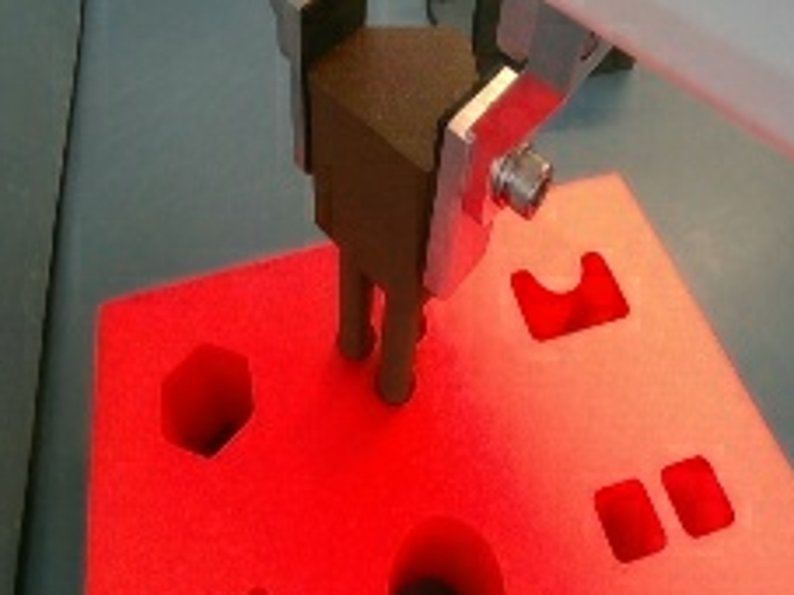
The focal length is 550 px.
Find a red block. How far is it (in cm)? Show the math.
Position in the image: (641, 540)
Opposite edges: (92, 465), (788, 465)
Apparent size = 788 - 92 = 696 px
Physical size ≈ 23.7 cm
Depth = focal length · physical size / apparent size = 550 · 23.7 / 696 = 18.7 cm
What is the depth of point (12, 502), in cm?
22.5
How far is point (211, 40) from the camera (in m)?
0.388
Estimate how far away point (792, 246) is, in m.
0.291
